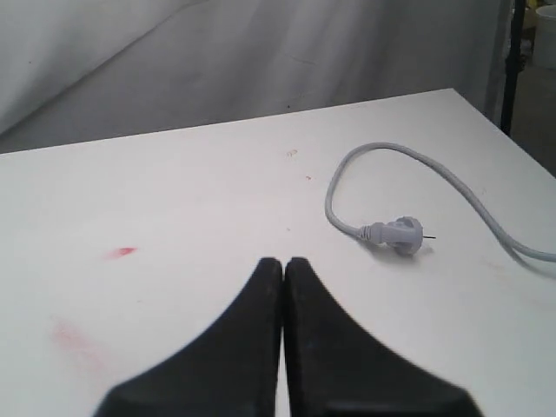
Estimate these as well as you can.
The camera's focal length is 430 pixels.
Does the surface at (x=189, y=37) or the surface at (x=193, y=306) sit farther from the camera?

The surface at (x=189, y=37).

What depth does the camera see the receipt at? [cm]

No receipt in this image.

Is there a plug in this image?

Yes.

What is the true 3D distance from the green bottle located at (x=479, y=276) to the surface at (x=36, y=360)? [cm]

Not in frame.

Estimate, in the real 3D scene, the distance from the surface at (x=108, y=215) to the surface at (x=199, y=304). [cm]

19.9 centimetres.

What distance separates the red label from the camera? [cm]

Not visible.

